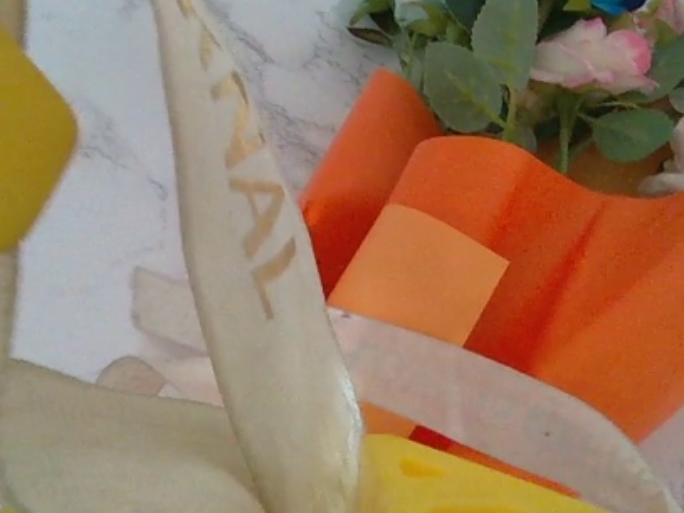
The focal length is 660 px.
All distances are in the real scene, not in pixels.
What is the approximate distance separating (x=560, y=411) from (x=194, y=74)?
16.3 centimetres

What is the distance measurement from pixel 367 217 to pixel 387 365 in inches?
2.89

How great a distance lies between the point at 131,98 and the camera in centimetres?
37.4

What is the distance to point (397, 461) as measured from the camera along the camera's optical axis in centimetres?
8.2

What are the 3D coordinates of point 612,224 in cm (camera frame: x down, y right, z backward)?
(-1.2, 10.1, -25.2)

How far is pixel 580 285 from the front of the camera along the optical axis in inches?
8.99

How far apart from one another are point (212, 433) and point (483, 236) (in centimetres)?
16.6

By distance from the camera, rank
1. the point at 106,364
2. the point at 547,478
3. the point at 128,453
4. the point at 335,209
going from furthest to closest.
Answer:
the point at 106,364, the point at 335,209, the point at 547,478, the point at 128,453

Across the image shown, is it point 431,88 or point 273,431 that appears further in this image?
point 431,88

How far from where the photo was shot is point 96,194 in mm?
336

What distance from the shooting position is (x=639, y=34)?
30.5cm

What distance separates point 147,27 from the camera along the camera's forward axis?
41.0cm

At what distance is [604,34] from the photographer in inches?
11.97

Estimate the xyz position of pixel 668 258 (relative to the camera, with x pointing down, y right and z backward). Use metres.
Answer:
(0.000, 0.104, -0.218)

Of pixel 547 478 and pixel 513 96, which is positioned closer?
pixel 547 478

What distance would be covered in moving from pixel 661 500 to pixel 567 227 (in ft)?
0.336

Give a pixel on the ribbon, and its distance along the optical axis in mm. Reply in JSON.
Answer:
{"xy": [244, 222], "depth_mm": 69}

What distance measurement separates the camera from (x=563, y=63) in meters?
0.299
